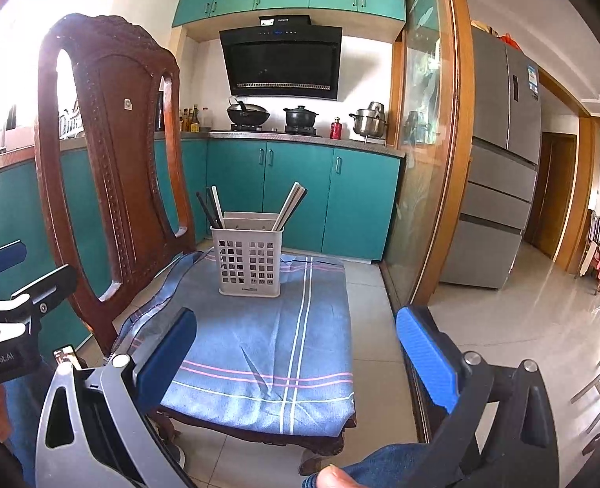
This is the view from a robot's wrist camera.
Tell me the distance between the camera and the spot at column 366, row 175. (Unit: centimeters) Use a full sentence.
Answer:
The z-distance from the camera to the spot at column 366, row 175 is 140.2 cm.
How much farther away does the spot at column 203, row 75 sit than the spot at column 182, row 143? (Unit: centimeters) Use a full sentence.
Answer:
Taking the spot at column 182, row 143 as the reference, the spot at column 203, row 75 is farther away by 50.2 cm.
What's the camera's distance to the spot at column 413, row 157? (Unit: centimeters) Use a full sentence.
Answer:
The depth at the spot at column 413, row 157 is 119.9 cm.
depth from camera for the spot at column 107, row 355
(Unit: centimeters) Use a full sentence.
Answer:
Looking through the camera, the spot at column 107, row 355 is about 26.9 cm away.
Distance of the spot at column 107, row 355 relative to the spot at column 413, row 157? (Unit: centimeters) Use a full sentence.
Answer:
The spot at column 413, row 157 and the spot at column 107, row 355 sit about 149.7 cm from each other.
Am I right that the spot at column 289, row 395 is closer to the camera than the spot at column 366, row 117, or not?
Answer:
Yes
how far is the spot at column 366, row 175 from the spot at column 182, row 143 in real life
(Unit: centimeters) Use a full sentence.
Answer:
Going straight from the spot at column 182, row 143 to the spot at column 366, row 175 covers 111.2 cm.
